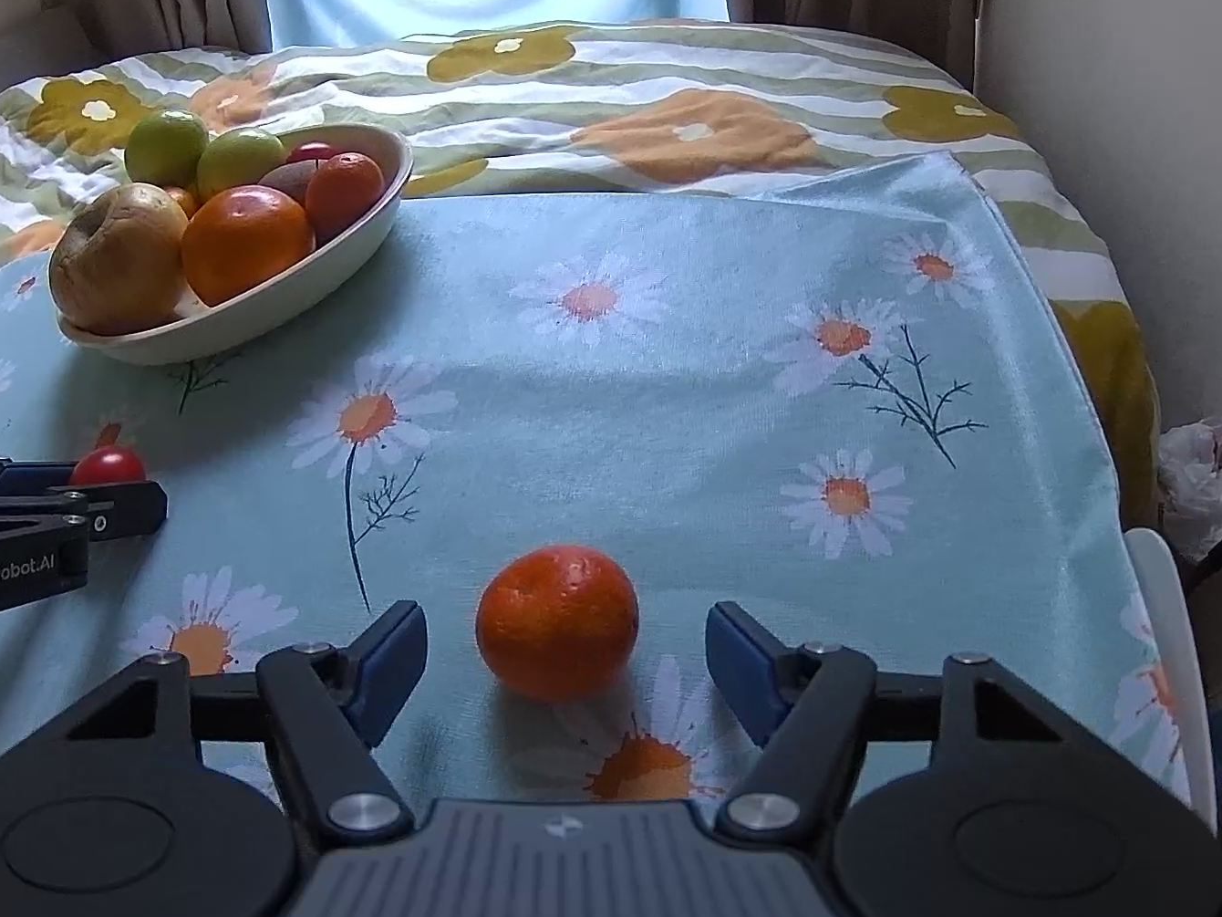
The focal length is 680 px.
Input: Any idea how wide the small orange near [559, 615] is? Tell me briefly.
Output: It's about 1.5 inches across.
Input: The small orange near [559, 615] and the cherry tomato near [103, 466]: which is further from the camera? Tell me briefly.
Output: The cherry tomato is more distant.
